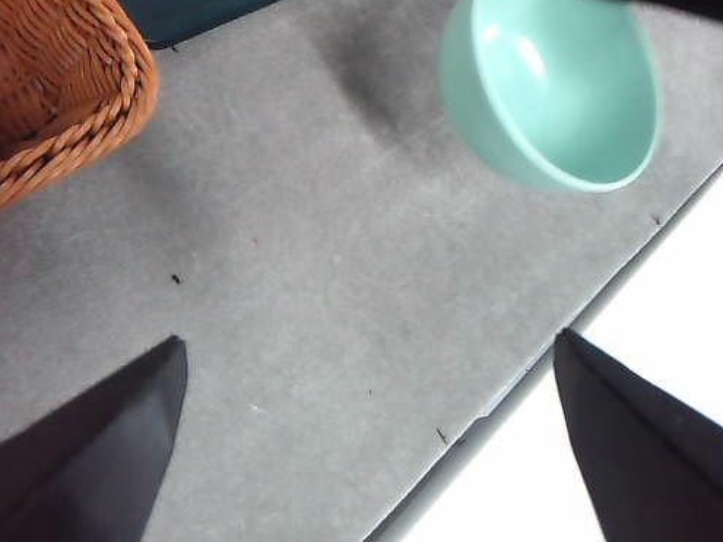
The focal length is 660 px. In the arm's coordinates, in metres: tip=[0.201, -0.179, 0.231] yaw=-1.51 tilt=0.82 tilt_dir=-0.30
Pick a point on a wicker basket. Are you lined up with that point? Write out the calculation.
Wicker basket: pixel (64, 78)
Where the gripper would land if it went straight down: (214, 424)
Gap right in the picture ≈ -0.084 m
Gap up in the picture ≈ 0.143 m
Picture right, in the arm's axes = (cos(yaw), sin(yaw)) = (cos(-1.51), sin(-1.51)) = (0.061, -0.998)
Picture up, in the arm's axes = (-sin(yaw), cos(yaw)) = (0.998, 0.061)
Move = gap right * picture right + gap up * picture up = -0.084 * (0.061, -0.998) + 0.143 * (0.998, 0.061) = (0.138, 0.093) m
Goal = tip + move = (0.201, -0.179) + (0.138, 0.093) = (0.339, -0.086) m
Distance to move = sqrt(0.138^2 + 0.093^2) = 0.166 m
Lined up (within 0.02 m)? 0.166 >= 0.02, so no
